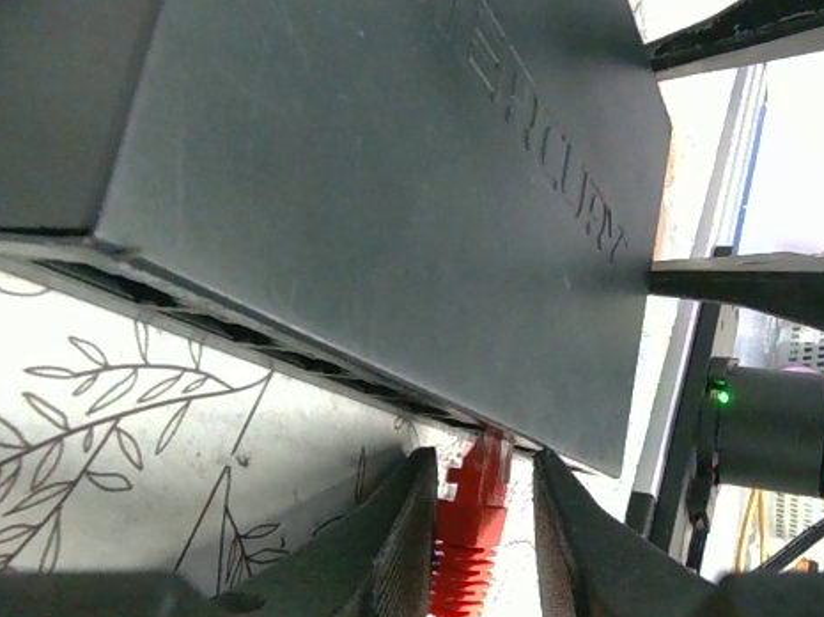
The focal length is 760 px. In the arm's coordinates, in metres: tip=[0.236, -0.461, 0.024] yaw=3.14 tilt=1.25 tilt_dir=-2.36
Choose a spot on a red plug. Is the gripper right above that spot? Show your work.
Red plug: pixel (472, 515)
Where the gripper would land: (483, 455)
Offset right in the picture ~ -0.012 m
Offset up in the picture ~ -0.008 m
Picture right, in the arm's axes = (cos(yaw), sin(yaw)) = (cos(3.14), sin(3.14)) = (-1.000, 0.002)
Picture up, in the arm's axes = (-sin(yaw), cos(yaw)) = (-0.002, -1.000)
Move = offset right * picture right + offset up * picture up = -0.012 * (-1.000, 0.002) + (-0.008) * (-0.002, -1.000) = (0.012, 0.008) m
Goal = tip + move = (0.236, -0.461) + (0.012, 0.008) = (0.248, -0.453) m
Length of the move = sqrt(0.012**2 + 0.008**2) = 0.014 m
Lined up (within 0.02 m)? 0.014 < 0.02, so yes
